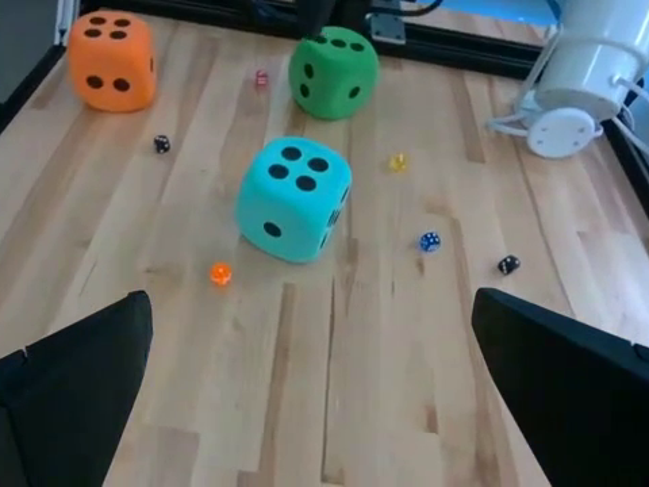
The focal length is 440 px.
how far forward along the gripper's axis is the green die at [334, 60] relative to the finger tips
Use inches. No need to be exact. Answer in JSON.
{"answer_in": 17}
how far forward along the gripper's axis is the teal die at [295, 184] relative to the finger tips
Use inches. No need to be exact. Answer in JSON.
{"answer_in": 10}
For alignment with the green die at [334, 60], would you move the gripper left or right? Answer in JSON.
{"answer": "right"}
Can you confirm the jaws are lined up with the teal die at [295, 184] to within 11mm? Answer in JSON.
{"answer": false}
